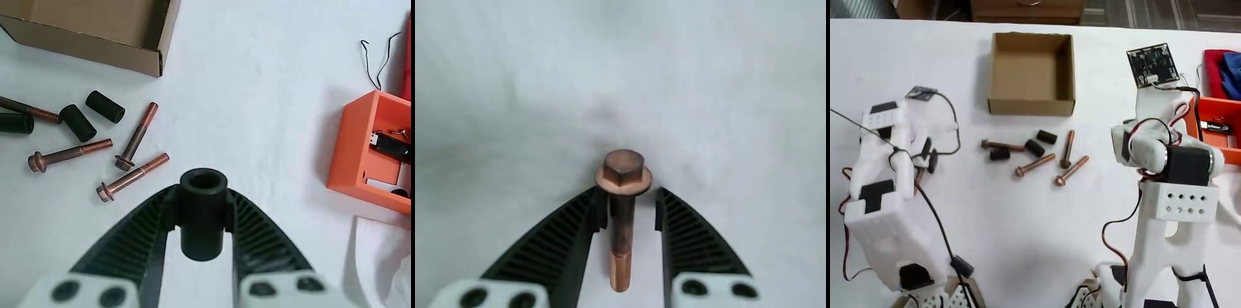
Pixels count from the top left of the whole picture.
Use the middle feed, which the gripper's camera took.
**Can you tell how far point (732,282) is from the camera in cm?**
7.5cm

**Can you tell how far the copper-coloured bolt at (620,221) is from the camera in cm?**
11.6cm

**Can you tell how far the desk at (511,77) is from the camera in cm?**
10.0cm

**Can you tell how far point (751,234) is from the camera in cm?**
13.3cm

